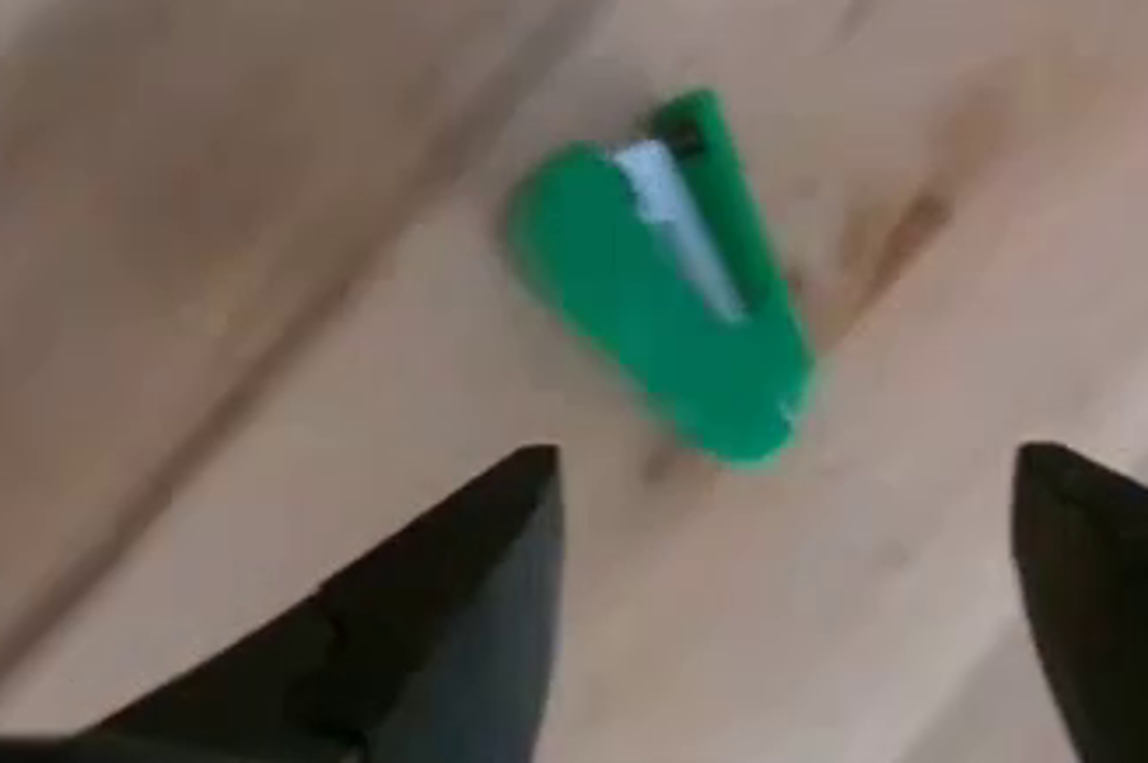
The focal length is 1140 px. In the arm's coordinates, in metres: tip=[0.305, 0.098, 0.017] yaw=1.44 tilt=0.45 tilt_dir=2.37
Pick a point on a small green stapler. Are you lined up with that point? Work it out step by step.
Small green stapler: at (673, 313)
Where the gripper would land: (760, 464)
Offset right in the picture ≈ -0.010 m
Offset up in the picture ≈ 0.017 m
Picture right, in the arm's axes = (cos(yaw), sin(yaw)) = (cos(1.44), sin(1.44)) = (0.130, 0.991)
Picture up, in the arm's axes = (-sin(yaw), cos(yaw)) = (-0.991, 0.130)
Move = offset right * picture right + offset up * picture up = -0.010 * (0.130, 0.991) + 0.017 * (-0.991, 0.130) = (-0.018, -0.008) m
Target = tip + move = (0.305, 0.098) + (-0.018, -0.008) = (0.287, 0.090) m
Length of the move = sqrt((-0.018)^2 + (-0.008)^2) = 0.01970 m
Lined up (within 0.02 m)? 0.01970 < 0.02, so yes
